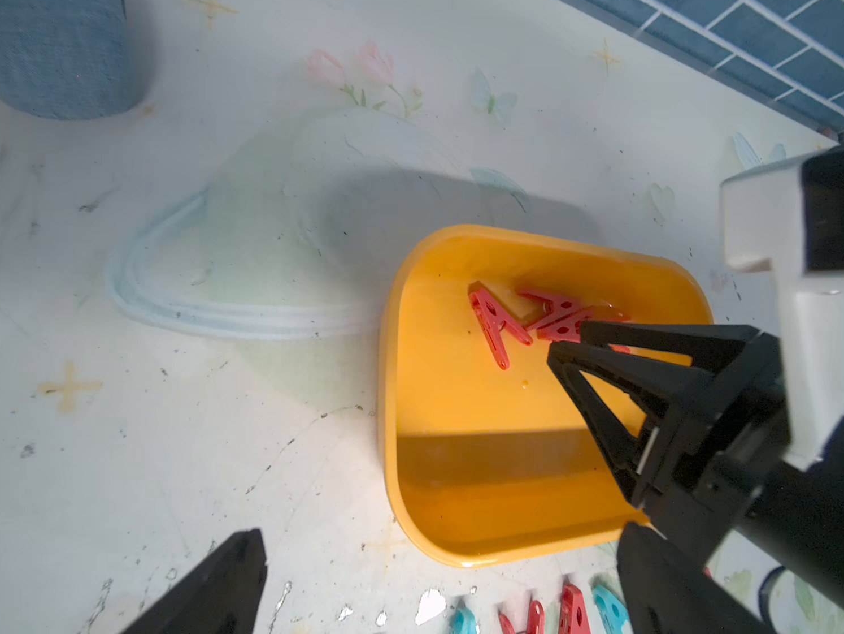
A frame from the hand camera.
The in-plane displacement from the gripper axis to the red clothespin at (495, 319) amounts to 3.8 centimetres right and 3.3 centimetres down.
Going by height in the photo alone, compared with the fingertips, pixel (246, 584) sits lower.
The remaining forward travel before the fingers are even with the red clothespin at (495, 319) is 17.2 centimetres.
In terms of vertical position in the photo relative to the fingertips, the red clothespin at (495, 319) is further up.
